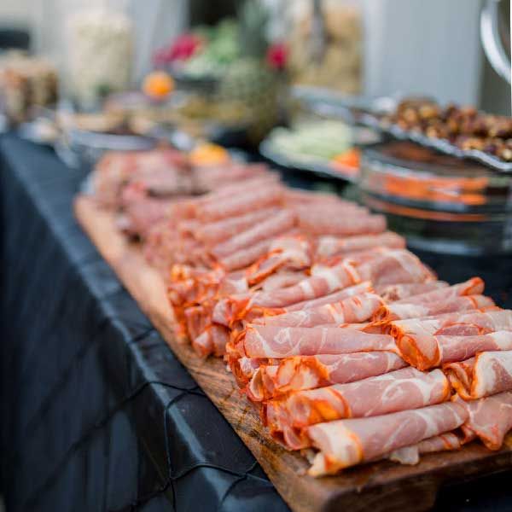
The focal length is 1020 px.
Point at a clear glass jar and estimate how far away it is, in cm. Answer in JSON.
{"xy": [99, 53], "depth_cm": 216.6}
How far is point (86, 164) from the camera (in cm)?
175.9
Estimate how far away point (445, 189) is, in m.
1.309
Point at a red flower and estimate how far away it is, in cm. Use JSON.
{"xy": [177, 49], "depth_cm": 241.5}
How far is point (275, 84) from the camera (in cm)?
195.7
